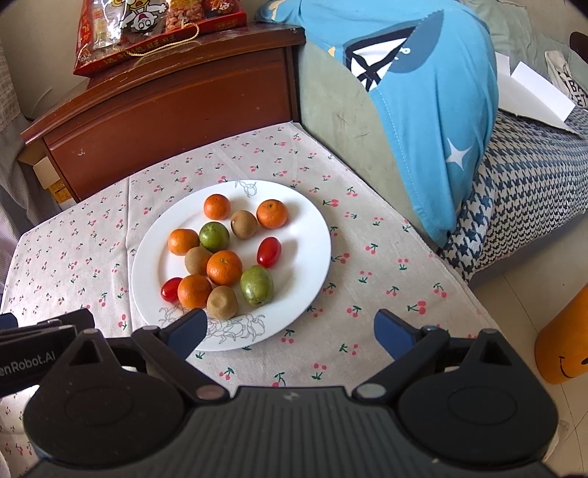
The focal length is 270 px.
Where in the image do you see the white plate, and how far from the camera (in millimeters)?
[309, 235], 264 millimeters

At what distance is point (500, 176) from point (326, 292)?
26.2 cm

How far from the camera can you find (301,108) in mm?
435

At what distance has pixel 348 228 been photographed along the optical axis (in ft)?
0.901

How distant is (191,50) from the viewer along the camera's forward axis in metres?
0.292

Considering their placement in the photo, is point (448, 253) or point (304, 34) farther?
point (304, 34)

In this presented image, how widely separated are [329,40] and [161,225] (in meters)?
0.293

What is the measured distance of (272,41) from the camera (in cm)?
31.8

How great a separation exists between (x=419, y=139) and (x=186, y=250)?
233 millimetres

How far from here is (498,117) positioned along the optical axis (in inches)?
12.76

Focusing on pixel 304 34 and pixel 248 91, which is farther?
pixel 248 91

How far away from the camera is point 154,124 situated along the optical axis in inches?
14.36

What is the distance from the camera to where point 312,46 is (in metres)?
0.311

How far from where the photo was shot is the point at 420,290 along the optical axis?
0.222 meters

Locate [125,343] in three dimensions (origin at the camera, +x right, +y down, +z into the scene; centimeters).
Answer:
(-5.6, 3.2, 7.7)

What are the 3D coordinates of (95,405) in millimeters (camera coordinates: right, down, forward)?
(-44, 35, 42)

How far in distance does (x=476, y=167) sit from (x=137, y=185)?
43.8 centimetres

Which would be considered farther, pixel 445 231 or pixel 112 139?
pixel 112 139
